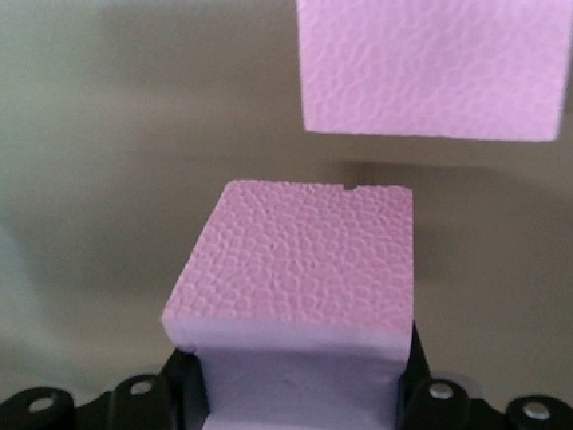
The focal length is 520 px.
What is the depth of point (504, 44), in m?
0.118
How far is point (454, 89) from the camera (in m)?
0.125
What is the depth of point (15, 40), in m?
0.215
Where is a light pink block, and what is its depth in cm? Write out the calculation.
Location: (297, 304)
Edge pixels: (162, 323), (411, 334)
Size in the image = sqrt((411 - 162)**2 + (334 - 323)**2) = 249 px
Physical size ~ 5.8 cm
Distance from the camera = focal length * physical size / size in the image = 520 * 5.8 / 249 = 12.1 cm
